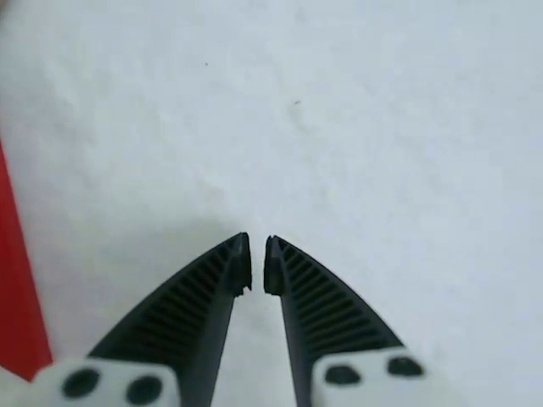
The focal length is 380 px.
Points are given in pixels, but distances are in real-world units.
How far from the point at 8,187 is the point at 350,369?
0.12 meters

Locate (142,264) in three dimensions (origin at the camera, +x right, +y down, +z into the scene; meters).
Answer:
(-0.047, 0.021, 0.131)

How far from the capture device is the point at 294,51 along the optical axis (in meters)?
0.14

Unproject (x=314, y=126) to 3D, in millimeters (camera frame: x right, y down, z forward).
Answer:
(12, -28, 140)

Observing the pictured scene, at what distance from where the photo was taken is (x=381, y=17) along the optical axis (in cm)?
14.0

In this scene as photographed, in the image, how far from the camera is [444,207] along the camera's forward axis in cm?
14.8

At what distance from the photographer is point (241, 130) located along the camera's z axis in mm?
132

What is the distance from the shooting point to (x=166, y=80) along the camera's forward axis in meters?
0.13

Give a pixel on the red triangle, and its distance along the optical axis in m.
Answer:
(13, 298), 0.126 m

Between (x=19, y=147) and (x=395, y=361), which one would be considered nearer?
(x=395, y=361)

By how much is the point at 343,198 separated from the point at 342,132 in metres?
0.03

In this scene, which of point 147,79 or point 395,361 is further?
point 147,79

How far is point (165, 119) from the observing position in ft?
0.42

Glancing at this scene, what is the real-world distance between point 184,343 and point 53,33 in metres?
0.11

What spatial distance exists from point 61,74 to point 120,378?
101 mm

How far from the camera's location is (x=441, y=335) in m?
0.15

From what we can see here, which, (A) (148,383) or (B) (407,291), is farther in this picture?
(B) (407,291)

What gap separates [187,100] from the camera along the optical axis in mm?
129
